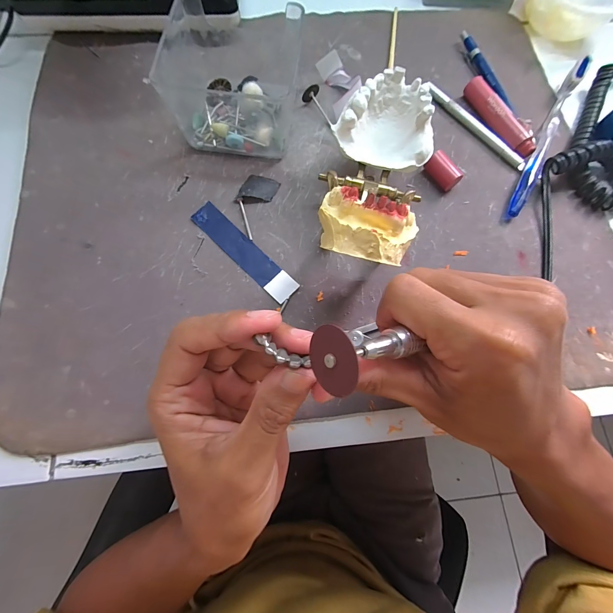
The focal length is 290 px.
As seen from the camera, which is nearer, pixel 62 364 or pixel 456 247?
pixel 62 364

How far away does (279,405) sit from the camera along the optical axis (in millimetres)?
123

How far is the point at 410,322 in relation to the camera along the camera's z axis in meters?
0.12

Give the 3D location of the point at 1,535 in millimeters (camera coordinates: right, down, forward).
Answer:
(-460, 346, 443)

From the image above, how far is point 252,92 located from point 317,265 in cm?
16.4

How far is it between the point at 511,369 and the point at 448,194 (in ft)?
0.64

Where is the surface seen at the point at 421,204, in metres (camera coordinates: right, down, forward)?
(0.098, -0.087, 0.250)

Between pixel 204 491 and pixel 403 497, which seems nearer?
pixel 204 491

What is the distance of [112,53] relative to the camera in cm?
27.8

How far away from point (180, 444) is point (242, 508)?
0.04 meters

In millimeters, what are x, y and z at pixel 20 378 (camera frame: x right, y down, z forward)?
(-194, 49, 199)

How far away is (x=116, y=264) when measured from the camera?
225 mm

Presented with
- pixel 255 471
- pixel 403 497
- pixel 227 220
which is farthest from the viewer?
pixel 403 497

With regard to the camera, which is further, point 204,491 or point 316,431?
point 316,431

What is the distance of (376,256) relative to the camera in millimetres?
161

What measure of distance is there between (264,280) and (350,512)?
1.104 feet

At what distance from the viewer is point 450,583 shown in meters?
0.51

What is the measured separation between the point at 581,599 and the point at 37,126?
561 mm

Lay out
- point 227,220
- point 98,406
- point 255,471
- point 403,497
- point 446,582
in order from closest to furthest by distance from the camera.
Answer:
point 255,471 < point 98,406 < point 227,220 < point 403,497 < point 446,582

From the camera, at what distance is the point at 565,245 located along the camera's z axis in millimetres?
246

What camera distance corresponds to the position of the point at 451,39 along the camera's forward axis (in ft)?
0.99

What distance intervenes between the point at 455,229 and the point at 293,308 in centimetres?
15.1

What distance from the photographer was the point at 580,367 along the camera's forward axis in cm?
21.8
